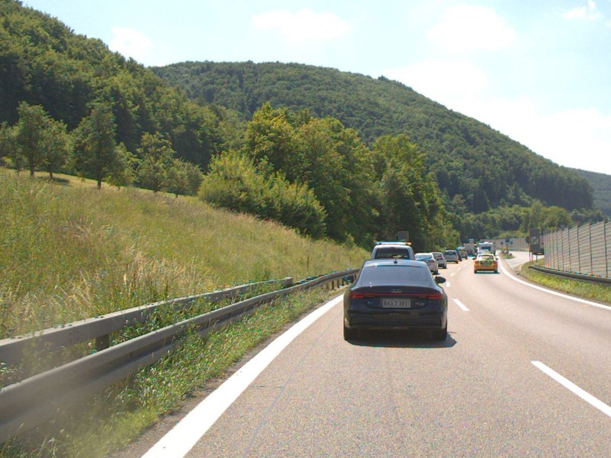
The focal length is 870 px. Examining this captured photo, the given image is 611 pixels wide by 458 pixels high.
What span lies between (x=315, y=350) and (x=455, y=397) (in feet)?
16.4

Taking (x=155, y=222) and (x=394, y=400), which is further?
(x=155, y=222)

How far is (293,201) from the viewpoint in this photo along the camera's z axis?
79.0m

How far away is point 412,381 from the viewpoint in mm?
10446

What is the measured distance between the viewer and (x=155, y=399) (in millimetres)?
8129

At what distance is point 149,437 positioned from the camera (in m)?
7.37

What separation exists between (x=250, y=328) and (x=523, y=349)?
4.45 m

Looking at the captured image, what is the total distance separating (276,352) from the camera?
1359 cm

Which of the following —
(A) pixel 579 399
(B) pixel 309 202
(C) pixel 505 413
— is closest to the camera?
(C) pixel 505 413

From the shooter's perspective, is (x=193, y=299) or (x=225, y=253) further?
(x=225, y=253)

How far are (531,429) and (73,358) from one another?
407 centimetres

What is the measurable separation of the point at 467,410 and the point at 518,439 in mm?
1410

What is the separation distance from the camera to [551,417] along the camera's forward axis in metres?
8.05

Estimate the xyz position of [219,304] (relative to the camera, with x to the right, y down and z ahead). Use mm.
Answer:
(-1468, 1232, 15081)

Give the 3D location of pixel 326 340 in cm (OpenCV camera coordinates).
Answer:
(37, 189, 1551)

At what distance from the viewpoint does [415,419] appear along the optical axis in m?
8.02

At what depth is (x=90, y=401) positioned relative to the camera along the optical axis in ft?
24.7

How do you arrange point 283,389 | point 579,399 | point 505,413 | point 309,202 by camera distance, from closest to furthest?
point 505,413
point 579,399
point 283,389
point 309,202

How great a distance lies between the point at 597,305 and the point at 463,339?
1165 centimetres

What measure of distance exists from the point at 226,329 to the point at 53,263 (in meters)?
6.93

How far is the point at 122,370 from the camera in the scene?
7966mm

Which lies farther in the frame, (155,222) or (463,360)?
(155,222)

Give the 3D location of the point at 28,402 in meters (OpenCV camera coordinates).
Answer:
(-1.82, 1.09, 5.89)
